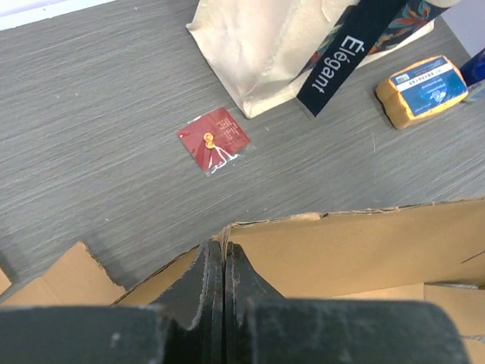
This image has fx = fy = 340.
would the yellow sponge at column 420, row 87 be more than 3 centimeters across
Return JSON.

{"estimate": true}

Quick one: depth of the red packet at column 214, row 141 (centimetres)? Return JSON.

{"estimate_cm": 39.8}

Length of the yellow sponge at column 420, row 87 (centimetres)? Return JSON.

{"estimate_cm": 11.7}

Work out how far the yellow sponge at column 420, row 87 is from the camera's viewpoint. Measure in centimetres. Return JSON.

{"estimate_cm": 43.6}

